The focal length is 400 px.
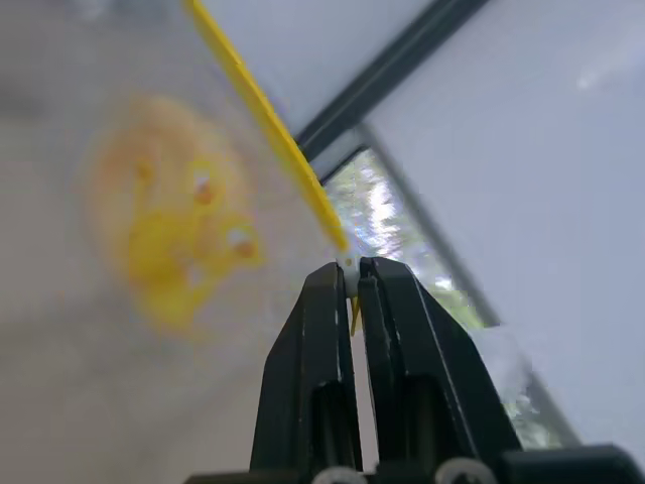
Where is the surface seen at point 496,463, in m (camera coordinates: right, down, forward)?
(0.024, 0.029, 0.051)

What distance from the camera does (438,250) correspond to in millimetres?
730

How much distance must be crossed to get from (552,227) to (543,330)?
0.567 feet

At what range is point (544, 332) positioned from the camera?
0.655m

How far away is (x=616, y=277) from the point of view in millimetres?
604

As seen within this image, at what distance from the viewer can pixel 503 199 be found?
26.52 inches

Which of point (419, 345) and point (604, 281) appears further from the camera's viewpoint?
point (604, 281)

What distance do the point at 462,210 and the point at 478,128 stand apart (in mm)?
144

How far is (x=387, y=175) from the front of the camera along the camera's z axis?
2.500 feet

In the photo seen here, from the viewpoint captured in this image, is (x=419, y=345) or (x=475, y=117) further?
(x=475, y=117)

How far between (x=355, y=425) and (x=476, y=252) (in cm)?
69.3

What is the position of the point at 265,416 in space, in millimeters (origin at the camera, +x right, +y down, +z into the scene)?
(-8, 28, 62)

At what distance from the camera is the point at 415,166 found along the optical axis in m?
0.740

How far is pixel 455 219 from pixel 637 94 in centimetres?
32.0

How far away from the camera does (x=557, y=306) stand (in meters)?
0.644

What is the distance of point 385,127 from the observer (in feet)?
2.466

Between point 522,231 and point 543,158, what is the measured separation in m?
0.123

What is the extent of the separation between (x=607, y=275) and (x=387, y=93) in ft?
1.579

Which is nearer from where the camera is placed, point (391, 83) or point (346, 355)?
point (346, 355)

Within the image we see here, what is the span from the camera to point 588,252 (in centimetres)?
62.0

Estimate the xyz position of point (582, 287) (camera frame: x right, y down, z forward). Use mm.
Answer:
(428, 75, 627)
